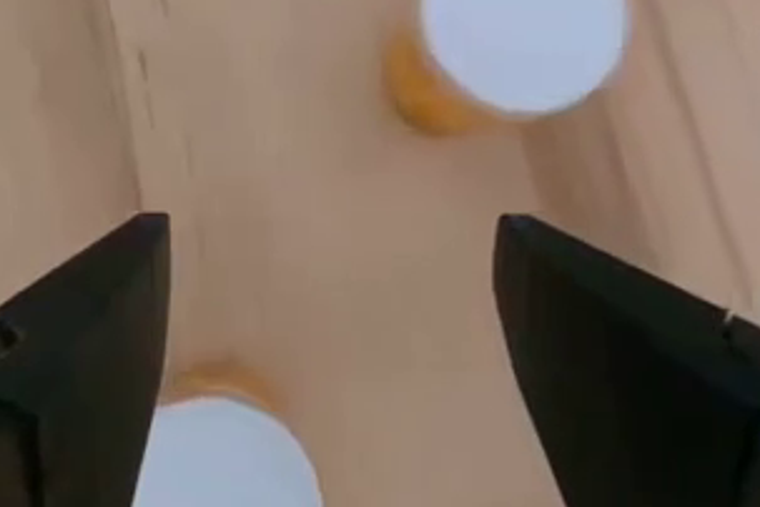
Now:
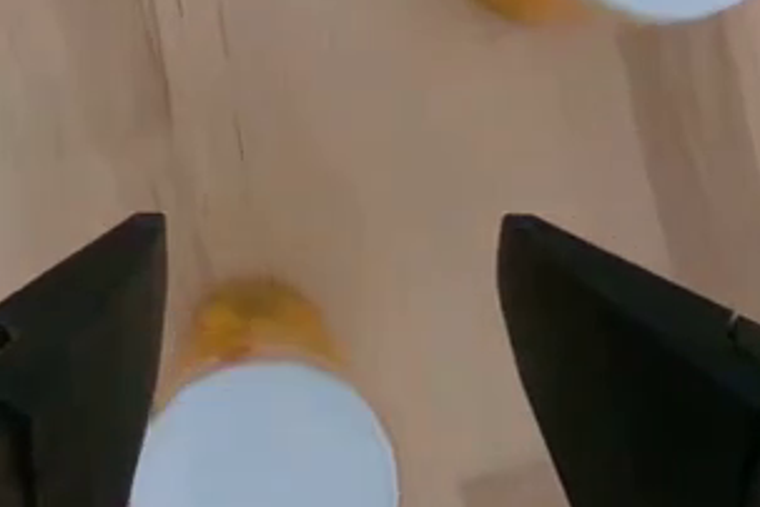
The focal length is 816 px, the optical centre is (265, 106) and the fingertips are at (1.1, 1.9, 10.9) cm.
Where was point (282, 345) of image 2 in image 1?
[244, 393]
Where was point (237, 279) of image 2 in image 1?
[204, 362]
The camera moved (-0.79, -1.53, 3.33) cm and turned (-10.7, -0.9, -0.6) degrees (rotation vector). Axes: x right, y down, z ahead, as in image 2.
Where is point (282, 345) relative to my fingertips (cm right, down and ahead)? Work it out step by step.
Same point in image 1: (244, 393)
Lens distortion: small
Without the rotation = (244, 393) rotated by (10.7, 0.9, 0.6) degrees = (255, 230)
Disparity in y = 230 − 345 = -115 px
Pixels from centre = 230 − 106 = 124 px
Depth = (focal length × move down − pixels from centre × move ahead) / disparity = (816 × (-1.53) − 124 × 3.33) / (-115) = (-1248.48 − 412.92) / (-115) = -1661.4 / (-115) = 14.4 cm
Right of the camera = (x − centre x) × depth / focal length = (282 − 265) × 14.4 / 816 = 0.3 cm
Down from the camera = (y − centre y) × depth / focal length = (345 − 106) × 14.4 / 816 = 4.2 cm
Offset = (right, down, depth) − fingertips = (0.3, 4.2, 14.4) − (1.1, 1.9, 10.9) = (-0.8, 2.3, 3.5) cm
Between the fingers? no
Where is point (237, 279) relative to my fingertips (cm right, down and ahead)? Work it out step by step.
Same point in image 1: (204, 362)
Lens distortion: small
Without the rotation = (204, 362) rotated by (10.7, 0.9, 0.6) degrees = (217, 201)
Disparity in y = 201 − 279 = -78 px
Pixels from centre = 201 − 106 = 95 px
Depth = (focal length × move down − pixels from centre × move ahead) / disparity = (816 × (-1.53) − 95 × 3.33) / (-78) = (-1248.48 − 316.35) / (-78) = -1564.83 / (-78) = 20.1 cm
Right of the camera = (x − centre x) × depth / focal length = (237 − 265) × 20.1 / 816 = -0.7 cm
Down from the camera = (y − centre y) × depth / focal length = (279 − 106) × 20.1 / 816 = 4.3 cm
Offset = (right, down, depth) − fingertips = (-0.7, 4.3, 20.1) − (1.1, 1.9, 10.9) = (-1.8, 2.4, 9.2) cm
Between the fingers? no
